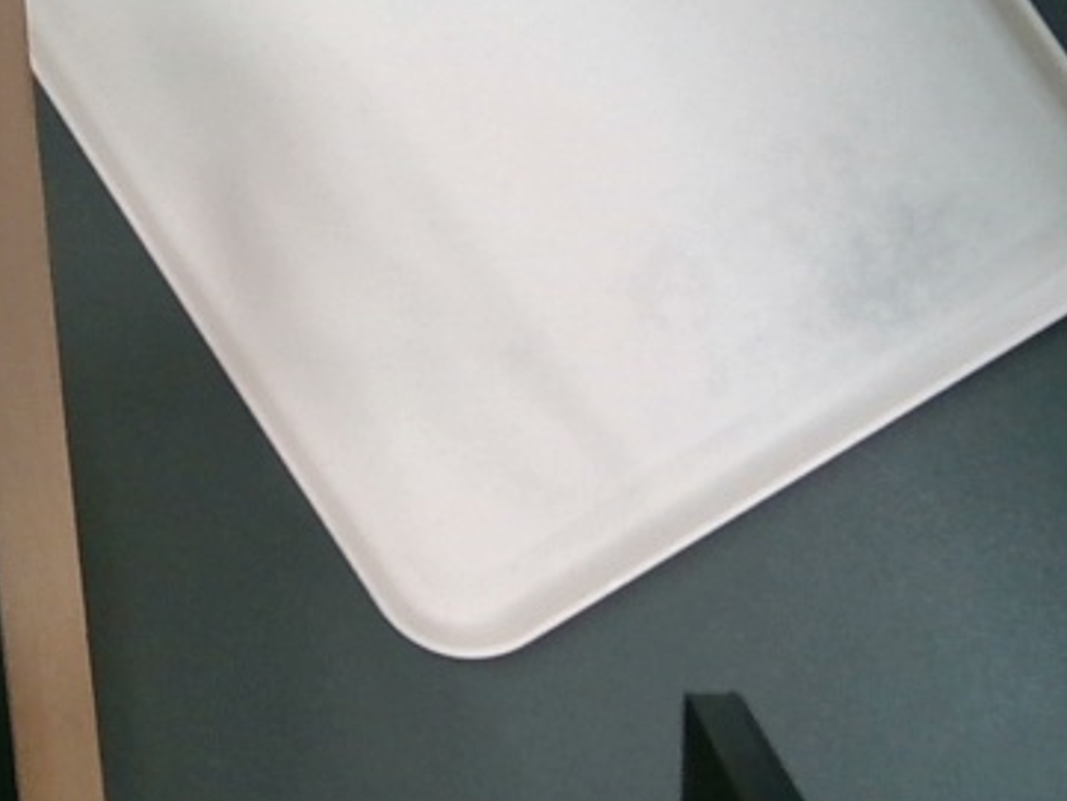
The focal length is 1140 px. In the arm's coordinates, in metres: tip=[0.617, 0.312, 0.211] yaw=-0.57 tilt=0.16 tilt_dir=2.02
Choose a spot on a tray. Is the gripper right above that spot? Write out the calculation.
Tray: pixel (571, 116)
Where the gripper would land: (475, 454)
Offset right in the picture ≈ 0.032 m
Offset up in the picture ≈ 0.109 m
Picture right, in the arm's axes = (cos(yaw), sin(yaw)) = (cos(-0.57), sin(-0.57)) = (0.842, -0.540)
Picture up, in the arm's axes = (-sin(yaw), cos(yaw)) = (0.540, 0.842)
Move = offset right × picture right + offset up × picture up = 0.032 × (0.842, -0.540) + 0.109 × (0.540, 0.842) = (0.086, 0.074) m
Goal = tip + move = (0.617, 0.312) + (0.086, 0.074) = (0.703, 0.386) m
Length of the move = √(0.086² + 0.074²) = 0.113 m
Lined up (within 0.02 m)? 0.113 ≥ 0.02, so no
